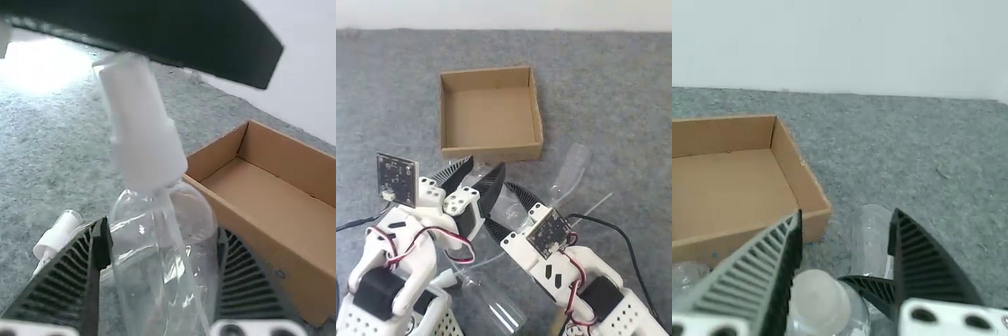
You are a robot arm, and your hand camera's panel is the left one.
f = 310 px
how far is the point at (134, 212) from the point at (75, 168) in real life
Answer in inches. 10.9
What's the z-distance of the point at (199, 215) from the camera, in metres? 0.114
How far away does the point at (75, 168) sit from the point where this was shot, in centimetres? 37.2
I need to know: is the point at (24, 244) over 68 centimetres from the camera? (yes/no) no
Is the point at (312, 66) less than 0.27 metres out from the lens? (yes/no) no
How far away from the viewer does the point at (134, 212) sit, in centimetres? 11.2
